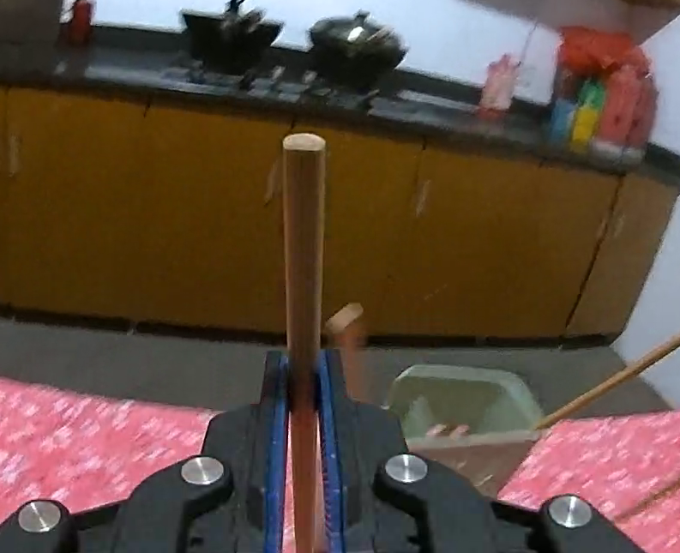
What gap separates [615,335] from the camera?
2083 mm

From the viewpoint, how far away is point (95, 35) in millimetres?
1532

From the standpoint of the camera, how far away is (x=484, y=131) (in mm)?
1503

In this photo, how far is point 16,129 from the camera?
3.708 ft

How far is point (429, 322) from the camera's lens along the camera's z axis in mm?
1741

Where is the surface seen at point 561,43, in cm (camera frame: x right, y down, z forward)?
(96.2, -96.9, 196.1)

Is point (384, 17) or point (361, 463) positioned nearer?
point (361, 463)

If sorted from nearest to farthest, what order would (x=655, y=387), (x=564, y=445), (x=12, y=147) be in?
1. (x=564, y=445)
2. (x=12, y=147)
3. (x=655, y=387)

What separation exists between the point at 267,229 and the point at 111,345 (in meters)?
0.575

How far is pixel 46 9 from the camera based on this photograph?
1414 mm

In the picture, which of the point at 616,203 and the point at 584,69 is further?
the point at 584,69

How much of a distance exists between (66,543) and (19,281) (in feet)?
5.079

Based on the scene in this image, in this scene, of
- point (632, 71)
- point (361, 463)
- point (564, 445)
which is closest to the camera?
point (361, 463)

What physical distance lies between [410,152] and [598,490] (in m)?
1.125

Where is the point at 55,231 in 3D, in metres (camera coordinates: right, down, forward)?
(-0.773, -0.111, 1.291)

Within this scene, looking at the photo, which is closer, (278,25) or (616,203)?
(278,25)

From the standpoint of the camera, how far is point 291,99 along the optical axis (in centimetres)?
129.5

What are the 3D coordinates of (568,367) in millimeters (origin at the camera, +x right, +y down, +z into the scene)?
(877, 359, 1885)

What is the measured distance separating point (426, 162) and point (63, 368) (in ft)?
3.815

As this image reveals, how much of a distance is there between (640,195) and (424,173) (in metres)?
0.907

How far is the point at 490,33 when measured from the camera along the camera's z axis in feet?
6.171

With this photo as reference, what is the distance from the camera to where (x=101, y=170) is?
1.246 metres

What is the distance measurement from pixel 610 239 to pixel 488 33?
0.923m
